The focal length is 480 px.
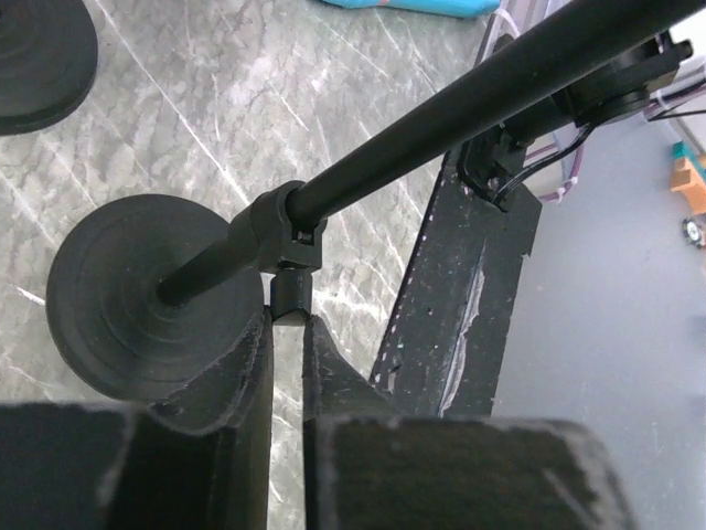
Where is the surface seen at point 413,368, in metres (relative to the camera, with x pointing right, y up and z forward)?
(0.043, -0.076, 0.356)

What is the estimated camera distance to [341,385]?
0.089 m

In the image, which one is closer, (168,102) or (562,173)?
(168,102)

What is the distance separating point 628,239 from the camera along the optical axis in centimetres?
59.7

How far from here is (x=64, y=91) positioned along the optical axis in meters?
0.237

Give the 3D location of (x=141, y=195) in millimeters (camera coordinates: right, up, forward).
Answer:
(-117, 38, 254)

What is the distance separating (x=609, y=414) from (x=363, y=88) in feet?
1.306

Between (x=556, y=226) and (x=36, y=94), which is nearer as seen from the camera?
(x=36, y=94)

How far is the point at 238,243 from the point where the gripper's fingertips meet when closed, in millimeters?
36

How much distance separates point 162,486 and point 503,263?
1.386 ft

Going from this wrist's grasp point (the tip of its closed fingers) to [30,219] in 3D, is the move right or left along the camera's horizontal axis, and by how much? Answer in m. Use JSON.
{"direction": "left", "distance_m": 0.144}

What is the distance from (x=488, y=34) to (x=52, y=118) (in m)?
0.434

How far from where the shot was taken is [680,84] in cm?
67.2

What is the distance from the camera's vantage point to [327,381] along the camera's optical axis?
9.1cm

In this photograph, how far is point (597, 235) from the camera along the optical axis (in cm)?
55.5

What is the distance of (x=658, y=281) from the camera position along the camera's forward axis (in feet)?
2.044

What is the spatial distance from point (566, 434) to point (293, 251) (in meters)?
0.109

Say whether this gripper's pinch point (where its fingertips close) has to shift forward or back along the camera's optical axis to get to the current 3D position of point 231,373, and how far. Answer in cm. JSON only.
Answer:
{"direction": "back", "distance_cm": 5.5}

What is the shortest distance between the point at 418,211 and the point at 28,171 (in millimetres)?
274

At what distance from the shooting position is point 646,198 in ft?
2.147

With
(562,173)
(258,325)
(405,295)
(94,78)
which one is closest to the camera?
(258,325)

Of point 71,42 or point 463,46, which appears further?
point 463,46

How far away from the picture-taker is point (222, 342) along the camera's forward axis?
0.262m

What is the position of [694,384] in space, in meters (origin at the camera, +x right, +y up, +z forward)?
(0.424, -0.149, 0.625)

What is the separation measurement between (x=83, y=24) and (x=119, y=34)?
0.078ft

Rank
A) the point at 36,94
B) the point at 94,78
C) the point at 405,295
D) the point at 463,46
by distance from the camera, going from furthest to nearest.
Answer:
1. the point at 463,46
2. the point at 405,295
3. the point at 94,78
4. the point at 36,94

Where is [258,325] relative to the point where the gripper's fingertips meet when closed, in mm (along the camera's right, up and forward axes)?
(-7, 2, -21)
